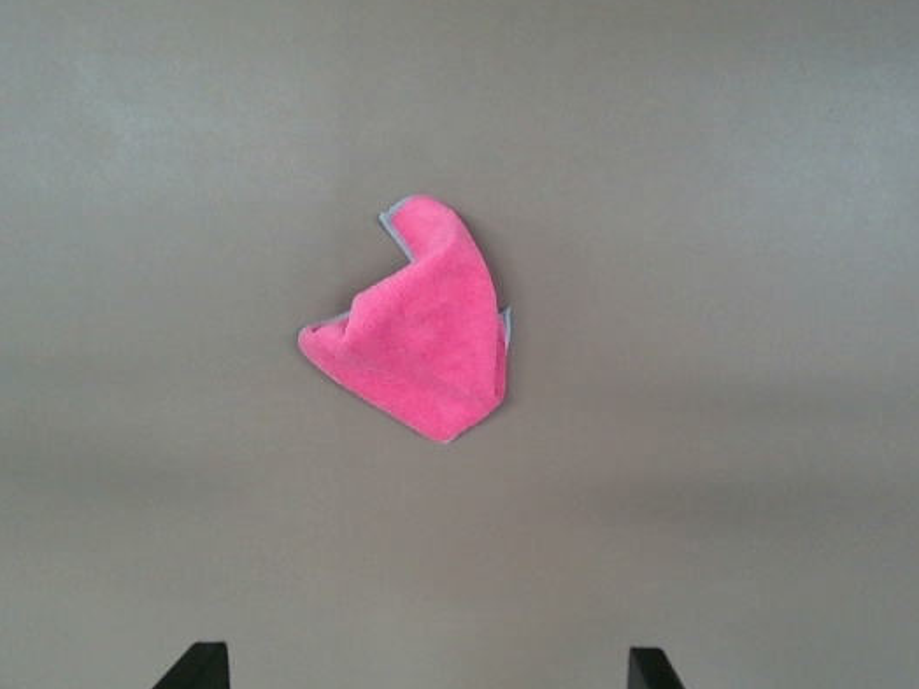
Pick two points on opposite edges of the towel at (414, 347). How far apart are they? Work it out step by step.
True span ≈ 15.6 cm
Opposite edges: (374, 406), (480, 251)
Span in the image = √((480 - 374)² + (406 - 251)²) = 188 px
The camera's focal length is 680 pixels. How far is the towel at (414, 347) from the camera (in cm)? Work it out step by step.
Depth = focal length · true span / span in the image = 680 · 15.6 / 188 = 56.4 cm
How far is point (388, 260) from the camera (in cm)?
55.5
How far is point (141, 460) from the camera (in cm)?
59.9
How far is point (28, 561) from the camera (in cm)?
62.5
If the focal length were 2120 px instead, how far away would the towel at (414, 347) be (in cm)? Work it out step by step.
Depth = focal length · true span / span in the image = 2120 · 15.6 / 188 = 175.9 cm
